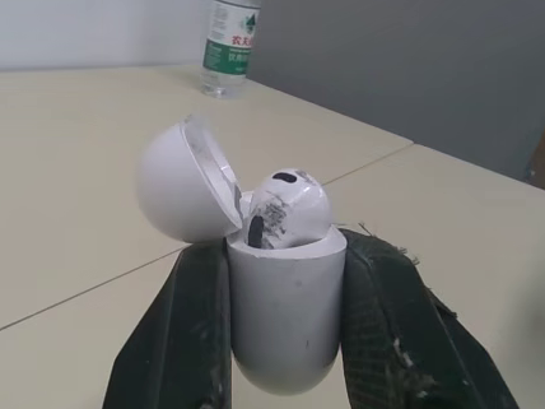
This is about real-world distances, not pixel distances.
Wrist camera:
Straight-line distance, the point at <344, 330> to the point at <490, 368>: 2.5 cm.
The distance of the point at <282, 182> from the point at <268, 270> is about 1.6 cm.
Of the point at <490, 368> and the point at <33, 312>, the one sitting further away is the point at <33, 312>.
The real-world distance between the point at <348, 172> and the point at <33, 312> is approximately 37.3 cm.
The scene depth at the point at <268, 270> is 7.7 cm.
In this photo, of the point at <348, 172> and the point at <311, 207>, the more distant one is the point at <348, 172>.
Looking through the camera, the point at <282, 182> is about 8.4 cm away.
